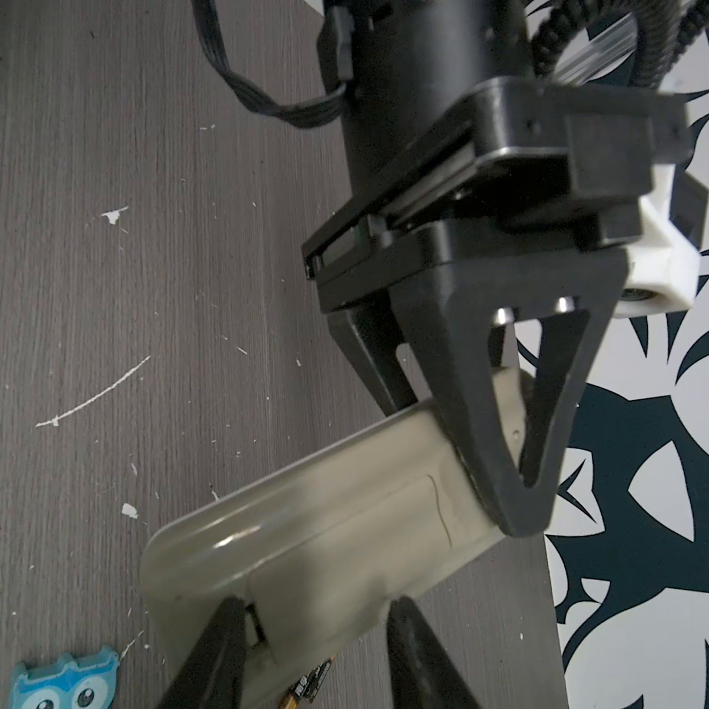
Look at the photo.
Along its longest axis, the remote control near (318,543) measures 9 cm.
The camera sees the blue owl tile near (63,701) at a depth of 22 cm.
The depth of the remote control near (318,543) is 10 cm.
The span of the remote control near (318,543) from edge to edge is 5 cm.
